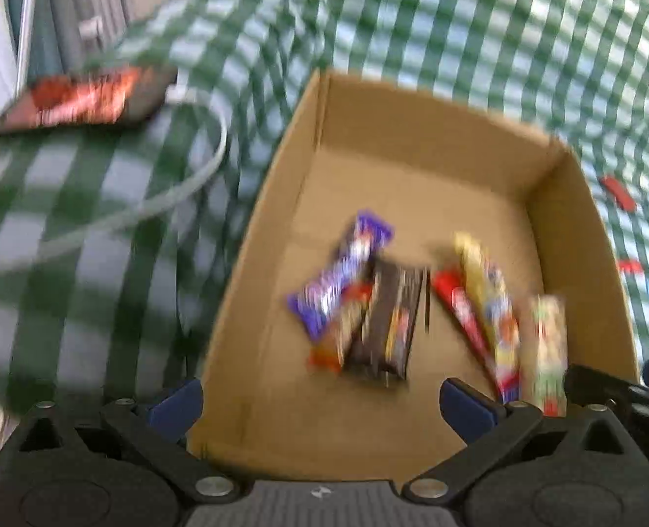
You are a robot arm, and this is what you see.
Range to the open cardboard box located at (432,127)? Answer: 0.340 m
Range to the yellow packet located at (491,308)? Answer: 0.267 m
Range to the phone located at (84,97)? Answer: 0.207 m
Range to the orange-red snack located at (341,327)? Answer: 0.262 m
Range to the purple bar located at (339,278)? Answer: 0.279 m
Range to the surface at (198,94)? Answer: 0.271 m
